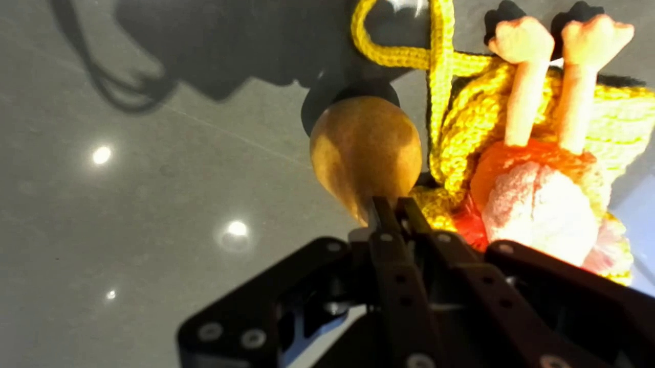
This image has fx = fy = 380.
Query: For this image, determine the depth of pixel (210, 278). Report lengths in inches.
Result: About 14.6 inches.
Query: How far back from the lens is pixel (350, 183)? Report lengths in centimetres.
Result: About 18.1 centimetres.
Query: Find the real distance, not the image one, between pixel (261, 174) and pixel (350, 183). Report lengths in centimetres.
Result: About 13.8 centimetres.
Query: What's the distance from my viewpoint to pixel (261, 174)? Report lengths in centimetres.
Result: About 30.2 centimetres.
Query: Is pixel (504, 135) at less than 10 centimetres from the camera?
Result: No.
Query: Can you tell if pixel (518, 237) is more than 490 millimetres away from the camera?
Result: No.
